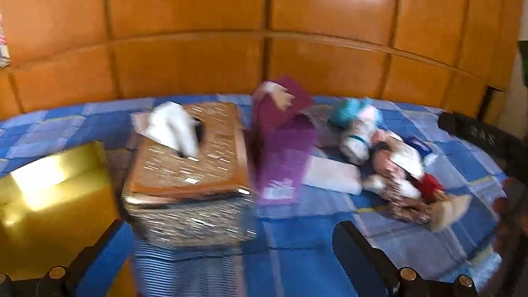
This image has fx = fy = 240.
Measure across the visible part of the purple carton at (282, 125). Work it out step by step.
Real span ≈ 16.5 cm
Edges: (281, 77), (286, 203)
Span in the image = sqrt((286 - 281)^2 + (203 - 77)^2) = 126 px
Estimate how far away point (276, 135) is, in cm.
24.8
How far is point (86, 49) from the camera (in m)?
0.491
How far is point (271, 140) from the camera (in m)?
0.251
